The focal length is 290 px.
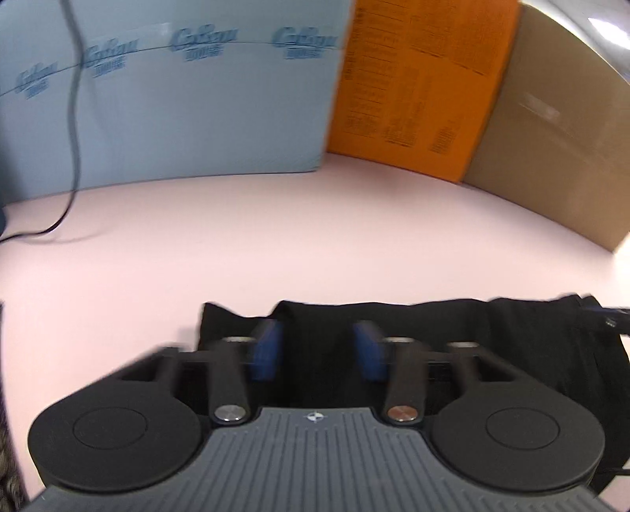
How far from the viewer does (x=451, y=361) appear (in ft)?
0.274

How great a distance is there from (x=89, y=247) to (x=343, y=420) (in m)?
0.282

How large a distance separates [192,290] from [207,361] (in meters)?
0.146

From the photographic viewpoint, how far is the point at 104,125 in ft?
0.677

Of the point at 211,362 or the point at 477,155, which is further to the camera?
the point at 477,155

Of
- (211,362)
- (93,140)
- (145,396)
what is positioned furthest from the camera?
(93,140)

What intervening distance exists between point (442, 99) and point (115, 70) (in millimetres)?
338

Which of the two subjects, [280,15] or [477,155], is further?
[477,155]

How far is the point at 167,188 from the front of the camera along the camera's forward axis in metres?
0.296

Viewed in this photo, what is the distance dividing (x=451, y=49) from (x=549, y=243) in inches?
12.51

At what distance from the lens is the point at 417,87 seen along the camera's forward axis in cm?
27.2

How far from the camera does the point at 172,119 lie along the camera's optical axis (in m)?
0.227

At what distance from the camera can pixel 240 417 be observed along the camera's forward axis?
0.201ft

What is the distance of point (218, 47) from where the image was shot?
0.614 ft

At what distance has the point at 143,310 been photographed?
0.194 meters

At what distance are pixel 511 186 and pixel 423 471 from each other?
416 millimetres

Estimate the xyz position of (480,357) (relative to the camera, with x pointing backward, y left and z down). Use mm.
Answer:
(-85, -56, 31)

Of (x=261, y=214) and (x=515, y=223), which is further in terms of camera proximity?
(x=515, y=223)

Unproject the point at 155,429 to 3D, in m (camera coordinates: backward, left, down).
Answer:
(-0.052, 0.035, 0.037)

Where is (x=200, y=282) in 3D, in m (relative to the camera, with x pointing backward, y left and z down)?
(-0.222, 0.090, 0.013)

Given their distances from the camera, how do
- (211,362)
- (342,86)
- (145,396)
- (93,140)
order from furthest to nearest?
(342,86) > (93,140) > (211,362) > (145,396)

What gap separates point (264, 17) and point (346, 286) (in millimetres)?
238

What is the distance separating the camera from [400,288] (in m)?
0.246
